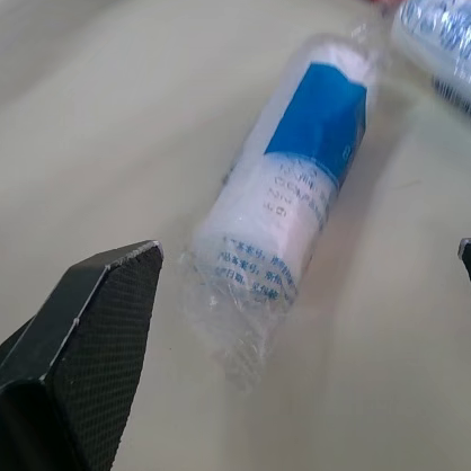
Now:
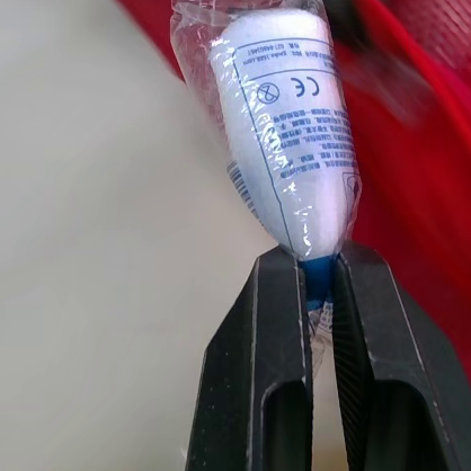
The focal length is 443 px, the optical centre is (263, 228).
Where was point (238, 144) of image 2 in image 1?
moved
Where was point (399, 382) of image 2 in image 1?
on the gripper
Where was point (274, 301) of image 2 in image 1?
on the gripper
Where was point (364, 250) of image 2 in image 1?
on the gripper
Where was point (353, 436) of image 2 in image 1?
on the gripper
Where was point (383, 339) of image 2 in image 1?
on the gripper
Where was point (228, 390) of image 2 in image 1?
on the gripper
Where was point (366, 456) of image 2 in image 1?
on the gripper
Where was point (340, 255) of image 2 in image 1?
on the gripper
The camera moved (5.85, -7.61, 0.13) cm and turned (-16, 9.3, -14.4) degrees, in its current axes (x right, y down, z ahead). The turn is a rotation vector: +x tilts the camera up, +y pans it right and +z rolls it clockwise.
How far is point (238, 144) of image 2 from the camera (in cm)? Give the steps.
Match in image 1: it moved, so can't triangulate
Depth by eye ≈ 9.9 cm
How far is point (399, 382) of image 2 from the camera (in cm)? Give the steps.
Match in image 1: it moves with the camera, so can't triangulate
Depth by eye ≈ 5.7 cm
